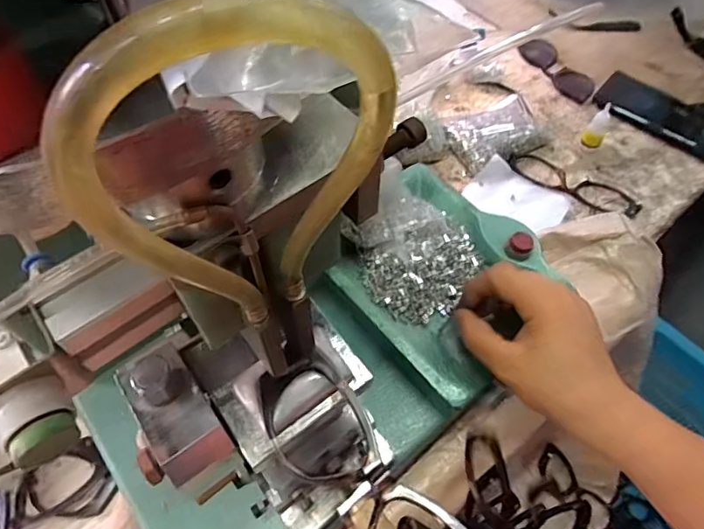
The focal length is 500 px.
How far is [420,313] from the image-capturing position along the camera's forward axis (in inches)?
16.83

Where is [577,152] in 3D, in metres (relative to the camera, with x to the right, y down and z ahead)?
(0.351, -0.174, 0.770)

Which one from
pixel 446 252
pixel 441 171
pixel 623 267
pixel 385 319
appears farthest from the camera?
pixel 441 171

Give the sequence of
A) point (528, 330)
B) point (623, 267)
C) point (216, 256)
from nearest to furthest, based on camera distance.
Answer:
point (216, 256) → point (528, 330) → point (623, 267)

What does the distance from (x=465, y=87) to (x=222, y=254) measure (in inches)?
28.21

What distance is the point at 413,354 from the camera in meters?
0.395

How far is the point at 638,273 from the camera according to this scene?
0.575 metres

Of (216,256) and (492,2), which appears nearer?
(216,256)

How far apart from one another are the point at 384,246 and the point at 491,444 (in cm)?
18.1

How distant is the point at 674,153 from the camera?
0.941 m

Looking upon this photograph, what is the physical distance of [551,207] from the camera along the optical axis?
63.0cm

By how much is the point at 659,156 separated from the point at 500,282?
28.98 inches

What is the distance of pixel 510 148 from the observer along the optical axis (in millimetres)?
677

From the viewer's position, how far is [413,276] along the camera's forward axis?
43.5 cm

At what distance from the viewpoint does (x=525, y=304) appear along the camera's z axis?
0.347m

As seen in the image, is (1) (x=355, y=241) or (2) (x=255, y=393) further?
(1) (x=355, y=241)

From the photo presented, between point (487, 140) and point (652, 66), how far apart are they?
100.6 centimetres

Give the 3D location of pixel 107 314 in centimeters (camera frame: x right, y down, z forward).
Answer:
(-8.4, 1.7, 17.6)

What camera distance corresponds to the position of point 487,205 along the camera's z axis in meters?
0.627

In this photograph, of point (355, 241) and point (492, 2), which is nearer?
point (355, 241)

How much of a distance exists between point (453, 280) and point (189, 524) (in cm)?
27.5

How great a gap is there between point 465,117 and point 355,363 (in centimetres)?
52.2

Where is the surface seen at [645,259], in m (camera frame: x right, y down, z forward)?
(0.352, -0.006, 0.598)
